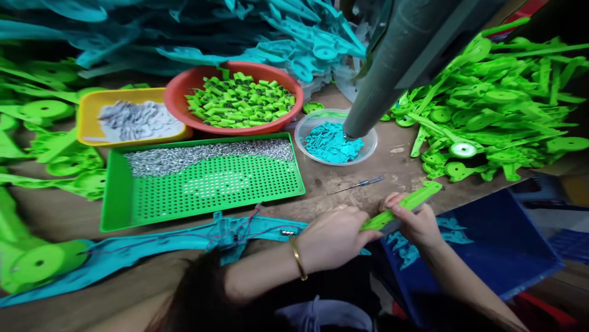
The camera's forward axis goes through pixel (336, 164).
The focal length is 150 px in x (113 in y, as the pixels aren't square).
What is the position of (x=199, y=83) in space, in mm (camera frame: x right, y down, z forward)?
(-232, -183, 251)

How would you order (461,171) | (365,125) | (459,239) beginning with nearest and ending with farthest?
(365,125) < (461,171) < (459,239)

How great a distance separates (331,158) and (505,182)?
443 millimetres

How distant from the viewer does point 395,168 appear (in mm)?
323

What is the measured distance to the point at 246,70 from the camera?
0.270 meters

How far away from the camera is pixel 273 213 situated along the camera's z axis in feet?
0.825

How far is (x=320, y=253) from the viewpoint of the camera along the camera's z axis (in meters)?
0.148

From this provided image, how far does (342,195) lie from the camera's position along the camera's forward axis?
27.9 centimetres

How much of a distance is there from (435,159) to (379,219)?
0.737 ft

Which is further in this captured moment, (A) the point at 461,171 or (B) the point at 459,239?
(B) the point at 459,239

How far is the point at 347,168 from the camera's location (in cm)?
30.2

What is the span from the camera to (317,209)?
0.264m

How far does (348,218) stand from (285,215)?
120mm

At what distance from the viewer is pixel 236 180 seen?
0.249m

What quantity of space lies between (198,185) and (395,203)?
31.3cm

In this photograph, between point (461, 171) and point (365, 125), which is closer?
point (365, 125)

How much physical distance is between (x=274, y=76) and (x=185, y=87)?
0.464 ft

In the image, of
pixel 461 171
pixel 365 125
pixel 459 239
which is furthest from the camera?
pixel 459 239

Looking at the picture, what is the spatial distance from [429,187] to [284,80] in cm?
34.4

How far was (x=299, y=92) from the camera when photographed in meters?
0.258

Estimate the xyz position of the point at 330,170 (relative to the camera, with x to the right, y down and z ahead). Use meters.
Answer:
(-0.013, 0.012, 0.293)

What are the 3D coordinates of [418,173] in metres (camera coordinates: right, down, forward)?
(0.182, 0.021, 0.331)
